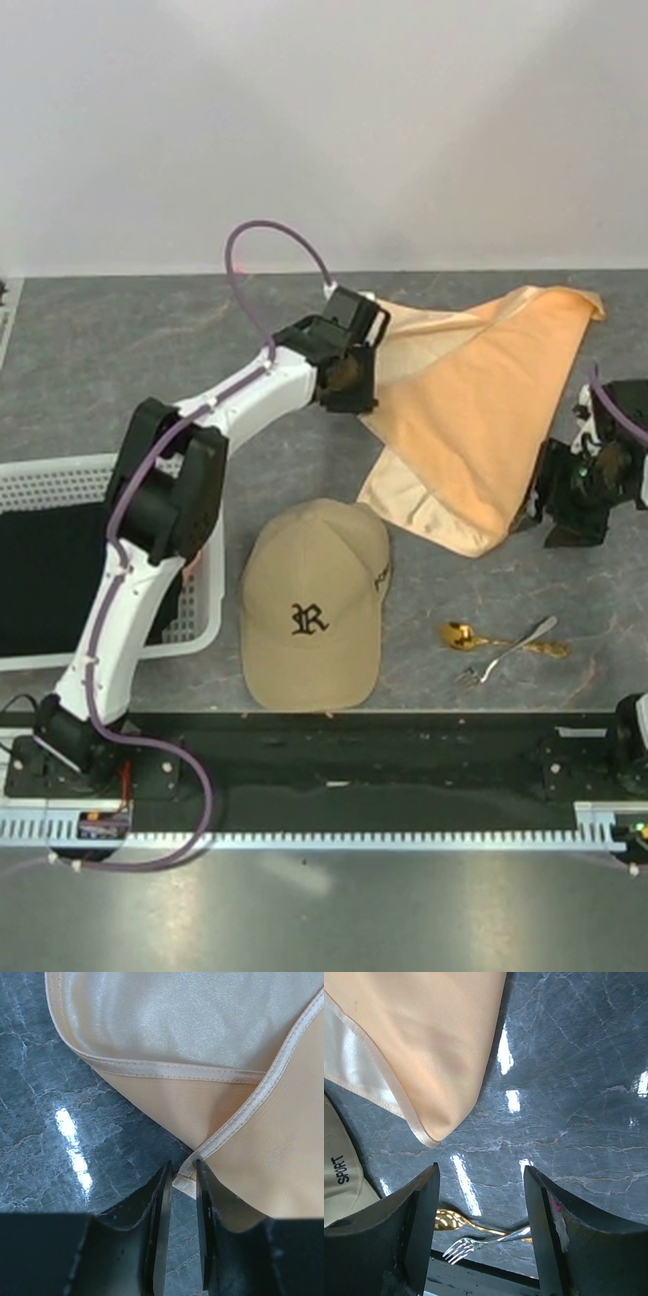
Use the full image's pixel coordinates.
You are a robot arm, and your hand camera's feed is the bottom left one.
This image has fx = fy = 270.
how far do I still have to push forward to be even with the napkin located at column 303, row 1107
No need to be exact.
0.03 m

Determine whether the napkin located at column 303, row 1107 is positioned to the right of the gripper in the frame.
yes

